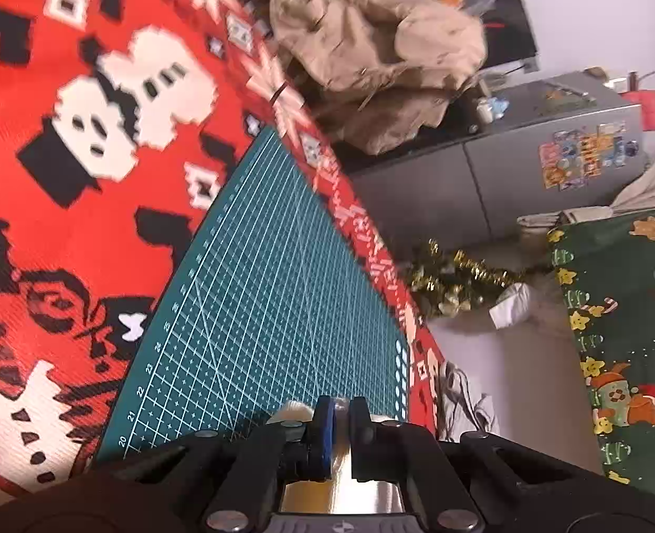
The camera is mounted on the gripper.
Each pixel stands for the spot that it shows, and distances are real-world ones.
the spot at [140, 57] to the spot at [574, 144] dist: 1614 mm
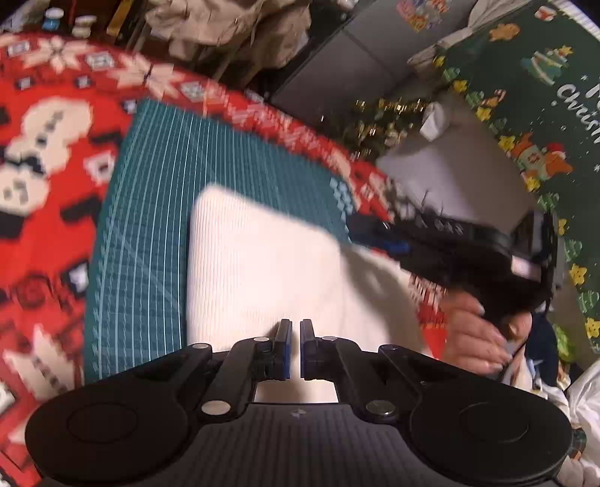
the spot at [322, 103] to the spot at [189, 273] dist: 1602 mm
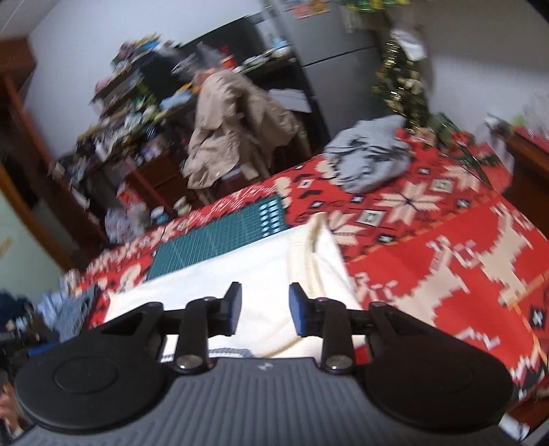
the spot at [193, 195] to the spot at [77, 308] dist: 1611 mm
